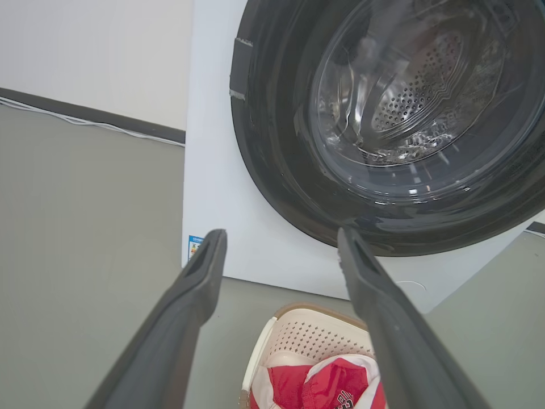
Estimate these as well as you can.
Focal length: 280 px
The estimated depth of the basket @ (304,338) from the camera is 0.517 metres.
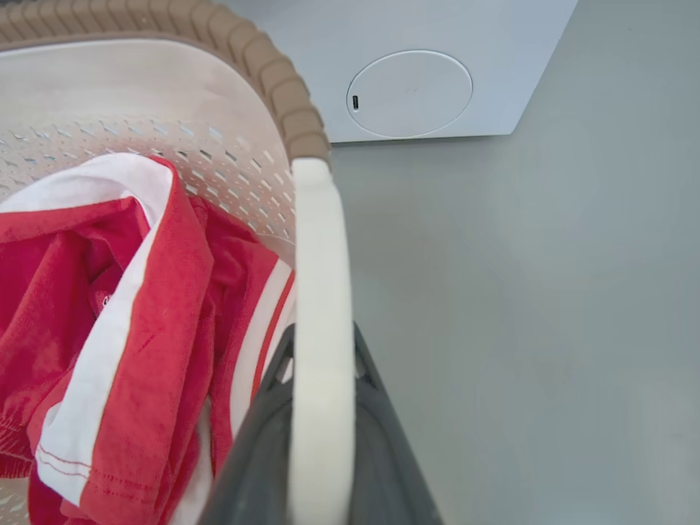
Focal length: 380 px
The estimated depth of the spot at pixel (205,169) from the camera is 0.190 metres.
